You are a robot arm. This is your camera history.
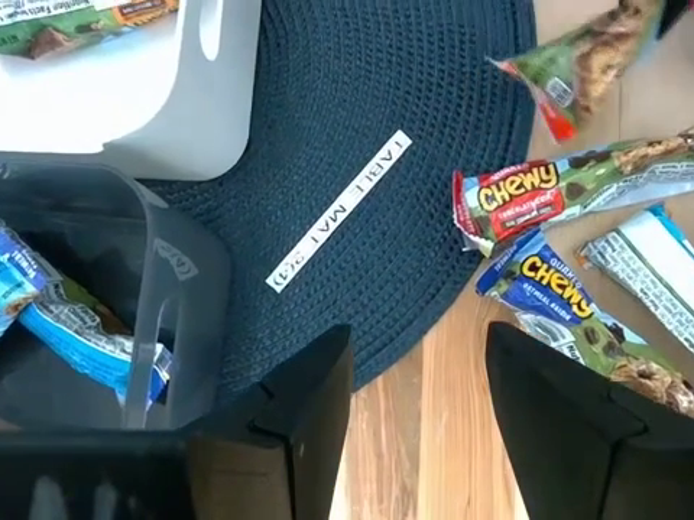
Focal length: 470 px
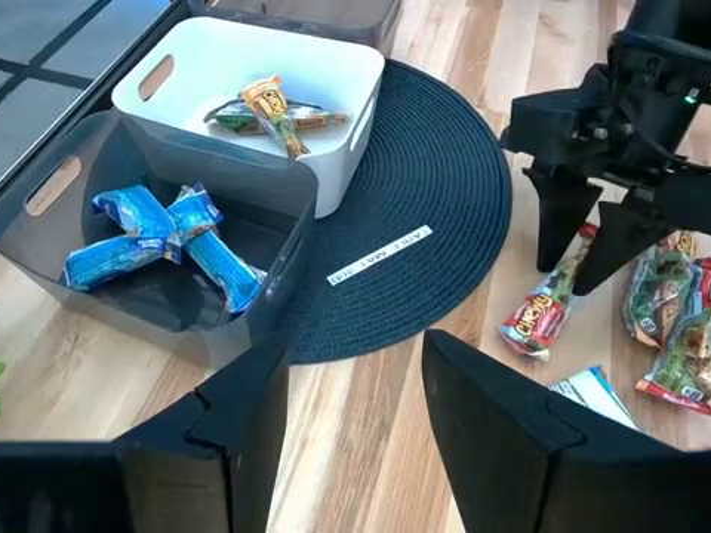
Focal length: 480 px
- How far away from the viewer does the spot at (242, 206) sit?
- 39.1 centimeters
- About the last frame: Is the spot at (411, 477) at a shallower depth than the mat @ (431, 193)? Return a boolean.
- true
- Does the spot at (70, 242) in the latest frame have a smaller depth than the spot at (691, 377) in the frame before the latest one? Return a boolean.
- false
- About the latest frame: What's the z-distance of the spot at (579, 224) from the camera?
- 37.7 centimeters
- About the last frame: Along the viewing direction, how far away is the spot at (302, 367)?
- 33.0 centimeters
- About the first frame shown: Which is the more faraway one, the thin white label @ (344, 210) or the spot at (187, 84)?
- the thin white label @ (344, 210)
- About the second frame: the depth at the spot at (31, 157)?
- 41.7 centimeters
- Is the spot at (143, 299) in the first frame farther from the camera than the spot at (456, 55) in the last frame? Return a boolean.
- false
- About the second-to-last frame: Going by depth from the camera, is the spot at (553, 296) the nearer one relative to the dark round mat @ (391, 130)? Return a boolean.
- true
